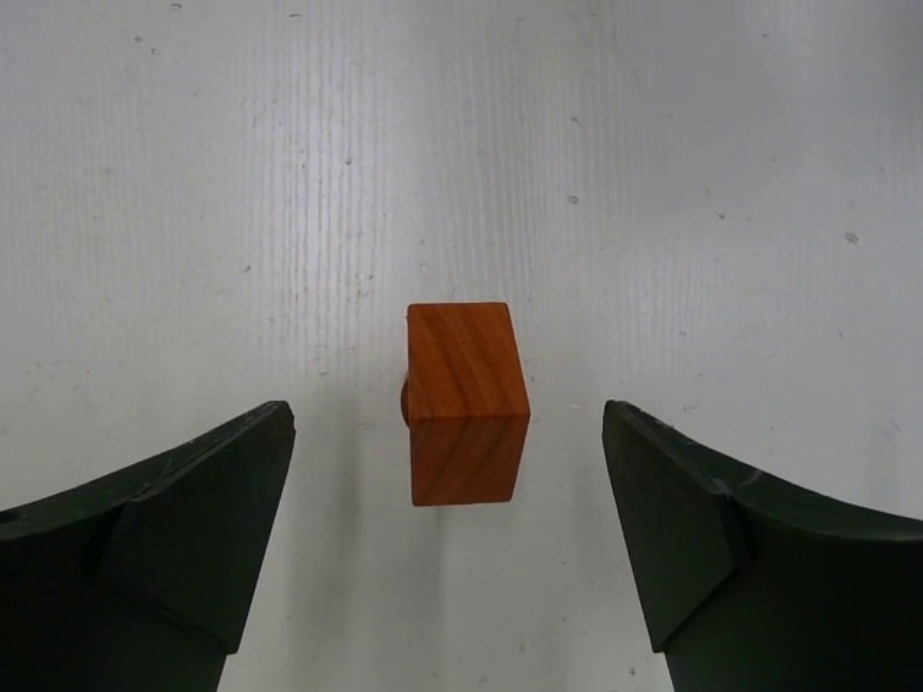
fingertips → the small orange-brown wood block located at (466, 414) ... 1.4 centimetres
